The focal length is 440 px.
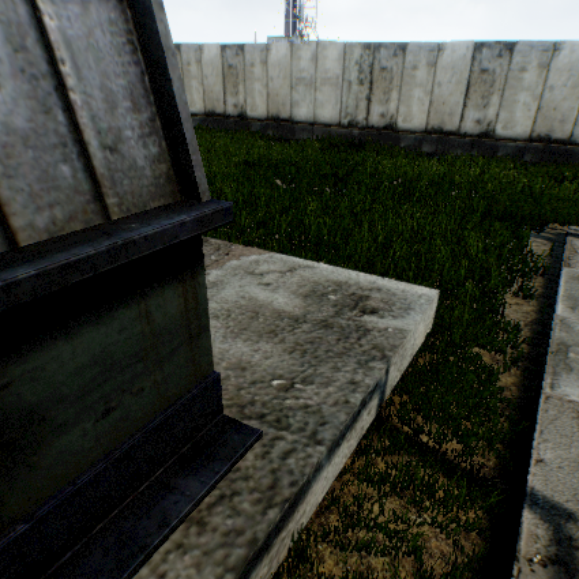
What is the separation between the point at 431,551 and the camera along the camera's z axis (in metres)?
2.80

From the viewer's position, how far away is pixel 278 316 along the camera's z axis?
442 centimetres

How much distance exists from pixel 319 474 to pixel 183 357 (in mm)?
1194

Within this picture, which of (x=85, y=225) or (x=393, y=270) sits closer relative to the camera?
(x=85, y=225)

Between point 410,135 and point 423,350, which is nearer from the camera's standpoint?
point 423,350

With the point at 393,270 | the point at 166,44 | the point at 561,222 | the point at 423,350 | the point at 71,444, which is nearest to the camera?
the point at 71,444

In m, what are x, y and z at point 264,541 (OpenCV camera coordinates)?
(-0.13, 1.37, 2.21)

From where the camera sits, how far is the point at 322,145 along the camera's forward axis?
1838cm

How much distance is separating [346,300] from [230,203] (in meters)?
2.72

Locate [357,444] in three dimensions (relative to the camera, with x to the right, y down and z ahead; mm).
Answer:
(581, 1333, 3563)

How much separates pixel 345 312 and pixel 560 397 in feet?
7.30

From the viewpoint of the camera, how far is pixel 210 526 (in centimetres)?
222

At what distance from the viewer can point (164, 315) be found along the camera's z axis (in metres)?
2.36

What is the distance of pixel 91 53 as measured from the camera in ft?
6.36

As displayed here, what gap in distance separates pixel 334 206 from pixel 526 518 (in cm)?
737

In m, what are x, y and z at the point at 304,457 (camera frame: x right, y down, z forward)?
(0.10, 1.09, 2.70)

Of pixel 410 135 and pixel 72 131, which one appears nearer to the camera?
pixel 72 131

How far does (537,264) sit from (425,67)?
12617 mm

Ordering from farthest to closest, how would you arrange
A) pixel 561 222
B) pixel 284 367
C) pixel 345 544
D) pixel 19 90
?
pixel 561 222, pixel 284 367, pixel 345 544, pixel 19 90

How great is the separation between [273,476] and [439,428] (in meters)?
1.95

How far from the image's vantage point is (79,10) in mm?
1899

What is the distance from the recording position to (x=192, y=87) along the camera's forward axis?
22.8 meters

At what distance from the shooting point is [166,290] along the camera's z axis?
7.67ft
